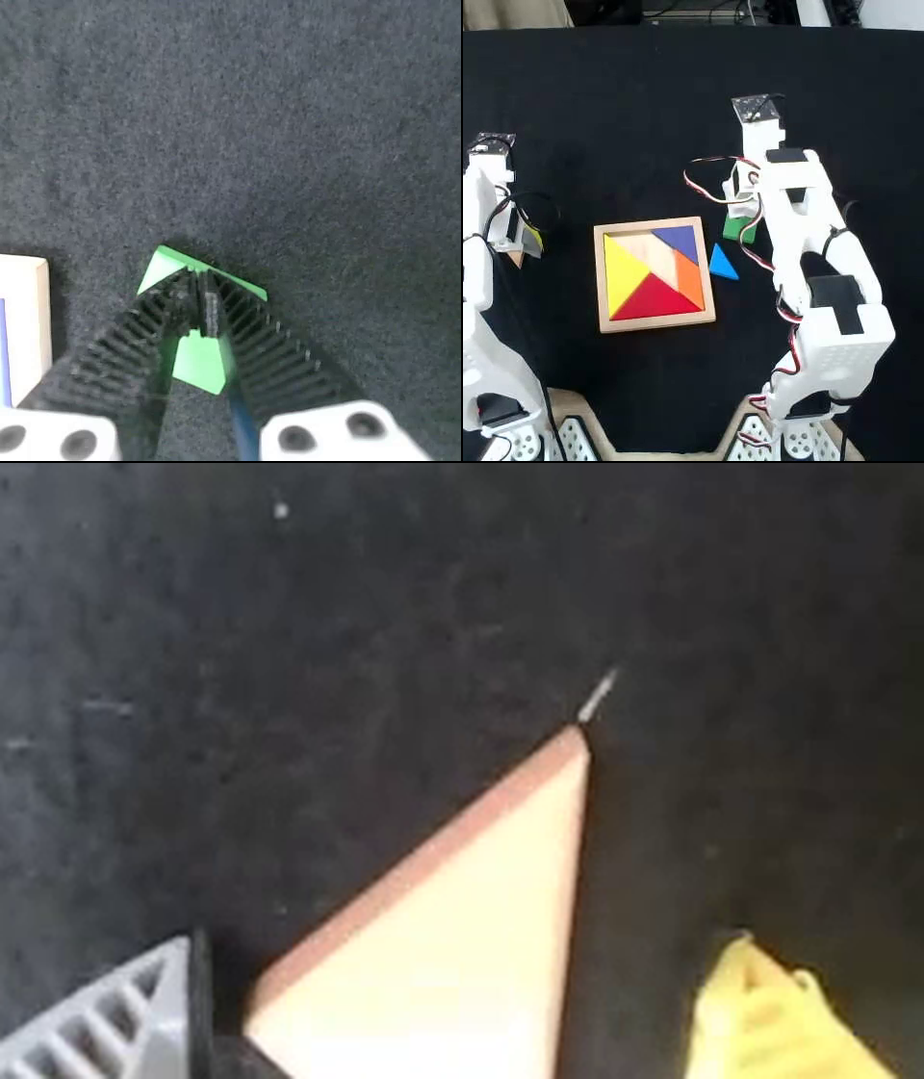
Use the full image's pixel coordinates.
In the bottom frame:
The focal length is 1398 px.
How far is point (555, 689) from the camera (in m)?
0.103
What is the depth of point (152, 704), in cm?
10.5
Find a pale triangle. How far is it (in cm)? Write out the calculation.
Position in the image: (441, 1003)
Endpoints: (258, 978), (559, 1011)
Size in pixels = √((559 − 258)² + (1011 − 978)²) = 303 px
Physical size ≈ 2.4 cm
Distance from the camera = focal length × physical size ÷ size in pixels = 1398 × 2.4 ÷ 303 = 11.1 cm
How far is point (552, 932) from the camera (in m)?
0.108
